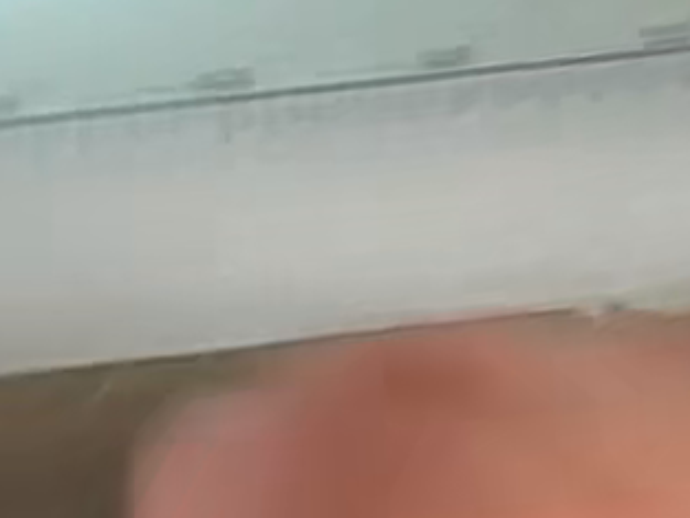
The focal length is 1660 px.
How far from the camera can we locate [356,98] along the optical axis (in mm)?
356

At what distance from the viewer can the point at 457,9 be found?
1.222 ft

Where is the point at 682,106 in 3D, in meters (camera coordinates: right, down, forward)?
(0.071, -0.032, 0.358)

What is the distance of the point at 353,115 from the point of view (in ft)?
1.169

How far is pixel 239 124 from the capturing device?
0.354m

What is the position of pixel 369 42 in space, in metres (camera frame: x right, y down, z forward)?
(0.005, -0.048, 0.367)

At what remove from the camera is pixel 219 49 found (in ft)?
1.201

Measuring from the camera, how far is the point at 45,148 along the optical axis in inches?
13.80

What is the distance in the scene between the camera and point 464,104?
357 millimetres

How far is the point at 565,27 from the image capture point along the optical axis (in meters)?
0.370

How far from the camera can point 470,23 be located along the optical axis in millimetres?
371

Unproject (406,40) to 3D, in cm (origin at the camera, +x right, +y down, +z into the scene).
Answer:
(1.4, -4.8, 36.7)
